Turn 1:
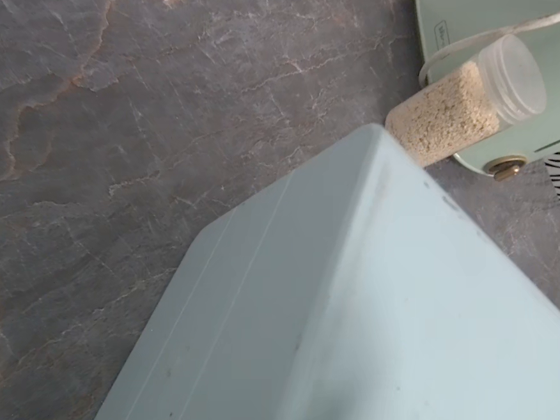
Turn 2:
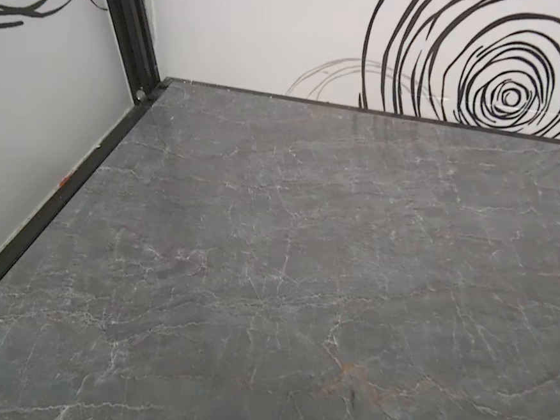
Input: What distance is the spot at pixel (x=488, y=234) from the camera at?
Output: about 35.1 cm
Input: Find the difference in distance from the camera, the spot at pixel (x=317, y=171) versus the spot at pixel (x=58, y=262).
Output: about 7.1 cm
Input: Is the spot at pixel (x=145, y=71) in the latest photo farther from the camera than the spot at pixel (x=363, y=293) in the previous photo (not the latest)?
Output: yes
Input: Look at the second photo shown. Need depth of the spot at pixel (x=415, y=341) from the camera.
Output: about 28.5 cm
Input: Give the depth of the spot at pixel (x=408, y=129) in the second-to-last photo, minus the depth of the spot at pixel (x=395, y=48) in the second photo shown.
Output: -7.3 cm
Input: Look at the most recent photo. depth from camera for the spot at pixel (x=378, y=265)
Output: about 33.0 cm
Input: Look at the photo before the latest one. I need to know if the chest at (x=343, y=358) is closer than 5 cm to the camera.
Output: no
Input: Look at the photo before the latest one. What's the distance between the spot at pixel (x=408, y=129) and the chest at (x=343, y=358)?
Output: about 32.2 cm
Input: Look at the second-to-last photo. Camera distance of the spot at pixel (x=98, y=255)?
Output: about 24.3 cm
